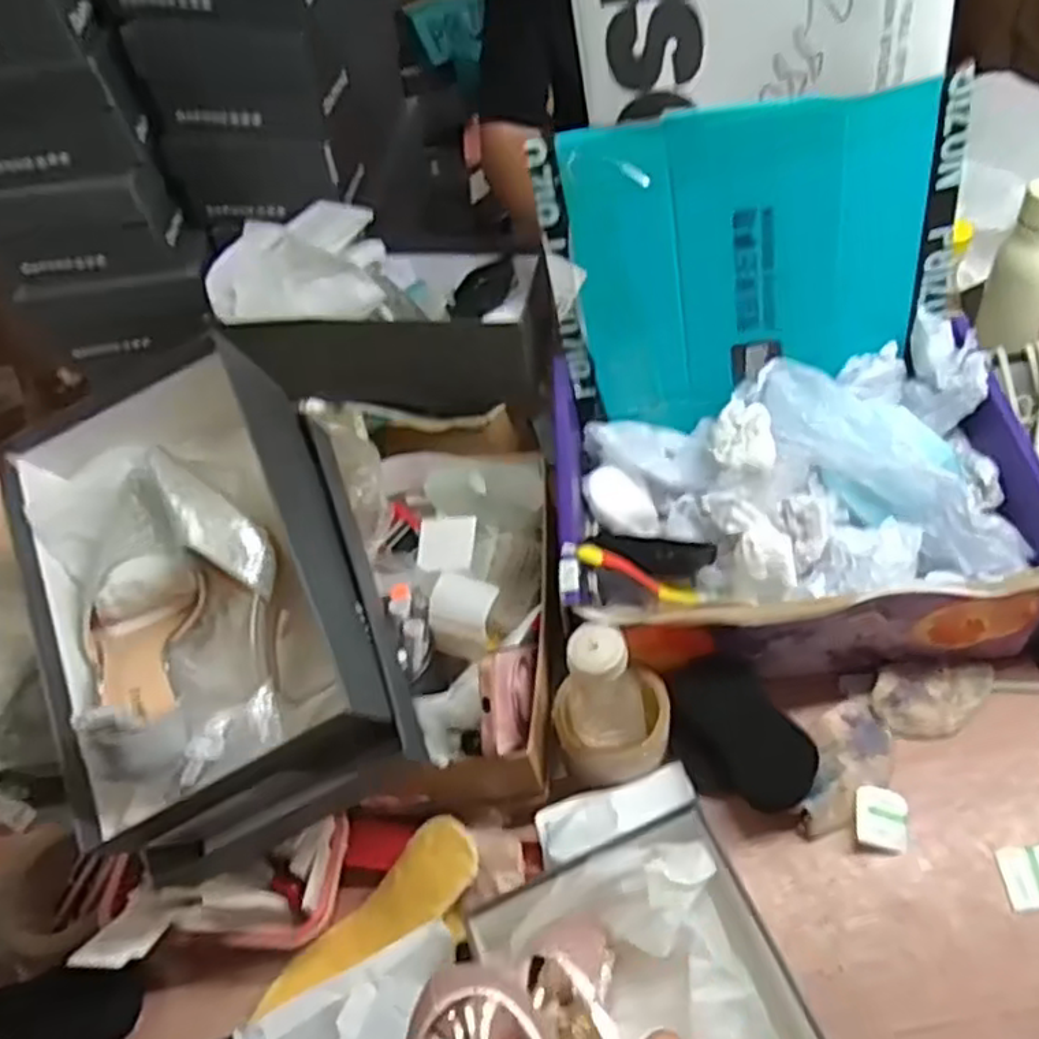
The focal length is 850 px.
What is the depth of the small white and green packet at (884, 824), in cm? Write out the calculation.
Endpoints: (881, 787), (881, 852)
Actual span ≈ 5.1 cm
Span in pixels = 852 − 787 = 65 px
Distance = focal length × actual span / span in pixels = 850 × 5.1 / 65 = 66.7 cm
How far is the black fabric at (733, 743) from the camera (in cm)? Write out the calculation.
Endpoints: (674, 669), (794, 810)
Actual span ≈ 14.7 cm
Span in pixels = √((794 − 674)² + (810 − 669)²) = 185 px
Distance = focal length × actual span / span in pixels = 850 × 14.7 / 185 = 67.5 cm
